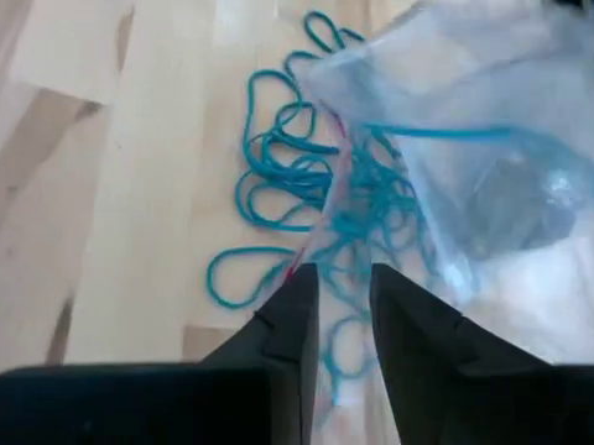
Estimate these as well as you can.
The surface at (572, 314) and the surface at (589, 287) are 0.048 metres apart.
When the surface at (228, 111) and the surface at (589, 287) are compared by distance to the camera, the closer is the surface at (228, 111).
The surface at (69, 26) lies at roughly 0.205 metres from the camera.
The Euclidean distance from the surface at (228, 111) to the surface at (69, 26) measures 0.087 metres.
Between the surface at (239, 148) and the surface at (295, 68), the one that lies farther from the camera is the surface at (295, 68).
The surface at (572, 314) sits 0.320 metres from the camera.
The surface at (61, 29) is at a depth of 0.202 metres.
